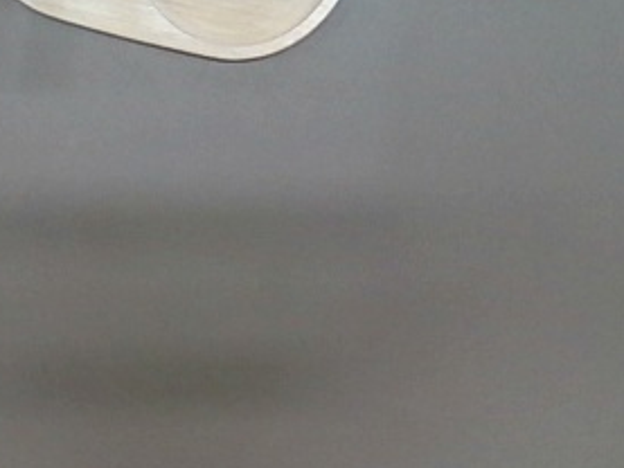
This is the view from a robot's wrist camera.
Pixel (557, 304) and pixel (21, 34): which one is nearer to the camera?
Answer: pixel (21, 34)
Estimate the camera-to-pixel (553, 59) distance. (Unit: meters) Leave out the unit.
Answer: 0.544
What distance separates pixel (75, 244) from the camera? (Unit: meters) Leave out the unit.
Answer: 0.524
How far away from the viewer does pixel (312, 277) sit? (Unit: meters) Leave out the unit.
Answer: 0.551
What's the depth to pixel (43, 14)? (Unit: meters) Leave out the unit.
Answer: 0.494
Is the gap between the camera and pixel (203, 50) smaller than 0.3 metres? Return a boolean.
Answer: false
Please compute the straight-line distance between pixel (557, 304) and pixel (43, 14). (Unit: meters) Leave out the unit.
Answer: 0.362
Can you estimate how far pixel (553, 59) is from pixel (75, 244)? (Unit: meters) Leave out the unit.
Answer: 0.303
